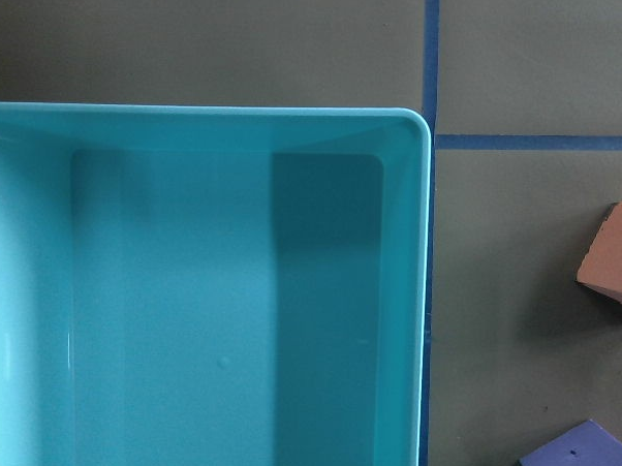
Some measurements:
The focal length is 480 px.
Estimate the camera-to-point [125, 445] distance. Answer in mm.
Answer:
351 millimeters
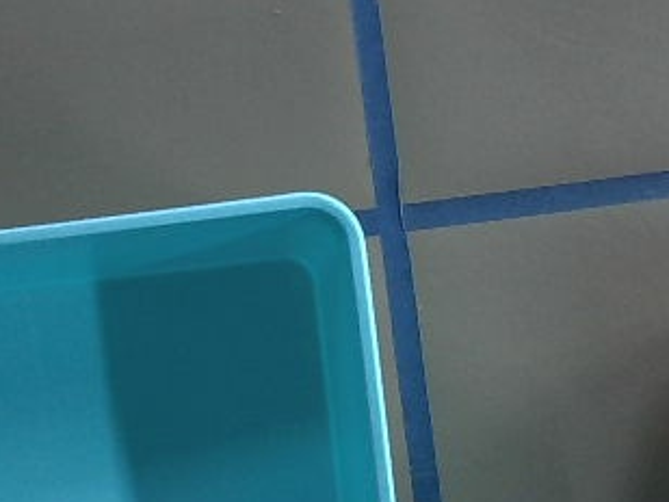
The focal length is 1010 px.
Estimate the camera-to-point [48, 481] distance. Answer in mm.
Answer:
355 millimeters
